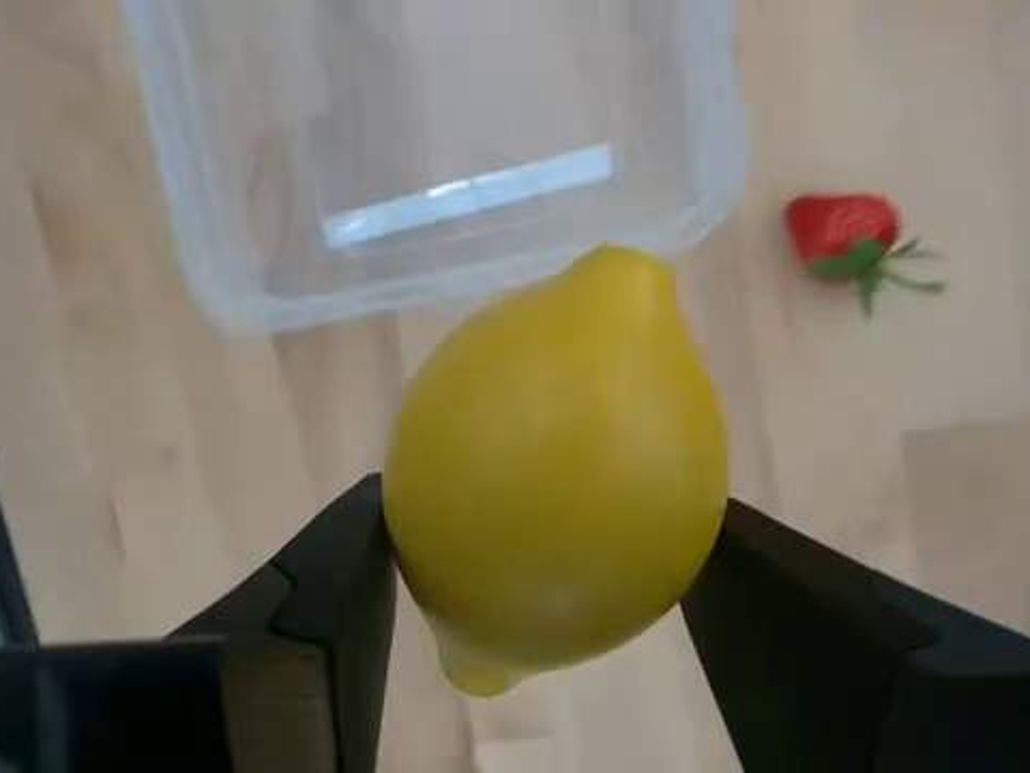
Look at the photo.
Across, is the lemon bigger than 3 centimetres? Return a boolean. true
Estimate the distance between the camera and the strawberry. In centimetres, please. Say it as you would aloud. twenty-three centimetres
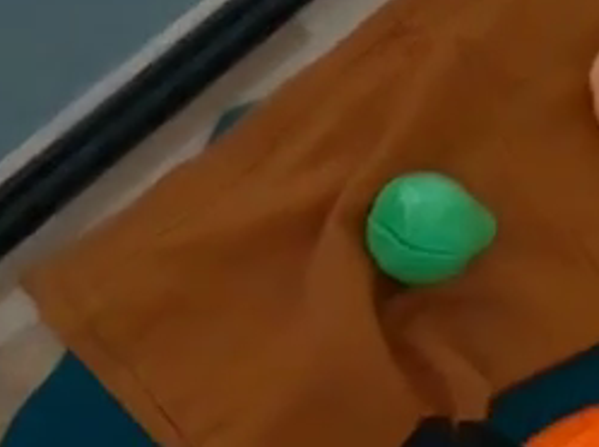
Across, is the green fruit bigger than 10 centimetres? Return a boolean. false
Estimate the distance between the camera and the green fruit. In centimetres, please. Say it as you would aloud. thirty-four centimetres
